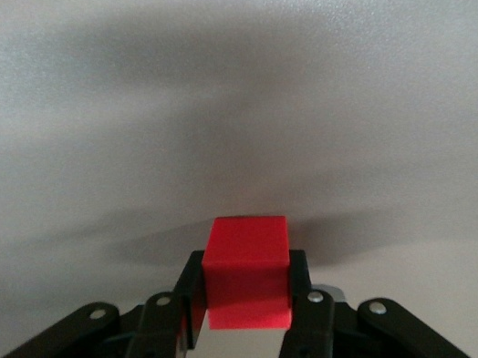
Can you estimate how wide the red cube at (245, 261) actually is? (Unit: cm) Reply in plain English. Just about 3.3 cm.
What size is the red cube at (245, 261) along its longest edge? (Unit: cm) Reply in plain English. close to 4.7 cm
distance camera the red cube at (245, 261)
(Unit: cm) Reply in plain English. The depth is 14.1 cm.
